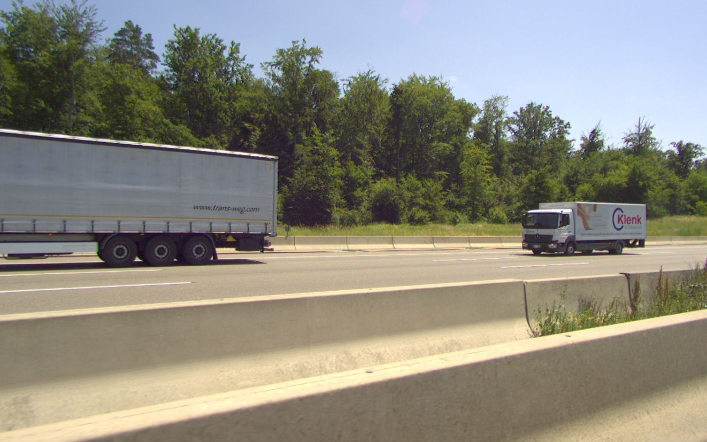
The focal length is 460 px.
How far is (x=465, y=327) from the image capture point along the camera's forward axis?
5.17m

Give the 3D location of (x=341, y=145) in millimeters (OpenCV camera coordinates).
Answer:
(-2057, -11535, 73998)

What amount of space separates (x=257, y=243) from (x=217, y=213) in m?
3.46

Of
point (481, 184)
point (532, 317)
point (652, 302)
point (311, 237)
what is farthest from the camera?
point (481, 184)

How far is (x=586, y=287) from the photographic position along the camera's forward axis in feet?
21.5

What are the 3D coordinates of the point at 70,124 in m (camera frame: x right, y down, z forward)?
(-34.86, -11.38, 54.57)

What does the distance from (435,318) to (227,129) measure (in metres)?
69.0

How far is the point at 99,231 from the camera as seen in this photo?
1476 cm

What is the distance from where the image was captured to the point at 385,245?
94.3 ft

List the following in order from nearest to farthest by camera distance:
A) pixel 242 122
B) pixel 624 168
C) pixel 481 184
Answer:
pixel 481 184 < pixel 242 122 < pixel 624 168

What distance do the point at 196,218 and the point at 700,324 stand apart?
14839mm

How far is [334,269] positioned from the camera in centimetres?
1452

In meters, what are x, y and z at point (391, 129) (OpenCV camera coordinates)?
(6.20, -14.61, 77.25)

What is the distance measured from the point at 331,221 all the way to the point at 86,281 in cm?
3851

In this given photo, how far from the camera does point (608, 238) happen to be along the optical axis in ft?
97.7

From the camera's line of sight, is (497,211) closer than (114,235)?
No

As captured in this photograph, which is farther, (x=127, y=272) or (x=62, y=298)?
(x=127, y=272)

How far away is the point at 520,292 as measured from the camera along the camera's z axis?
19.0ft

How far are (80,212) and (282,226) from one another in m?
7.12

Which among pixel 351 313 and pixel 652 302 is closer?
pixel 351 313

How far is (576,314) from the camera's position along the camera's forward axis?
5.90m

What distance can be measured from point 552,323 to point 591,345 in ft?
8.89

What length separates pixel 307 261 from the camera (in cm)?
1769
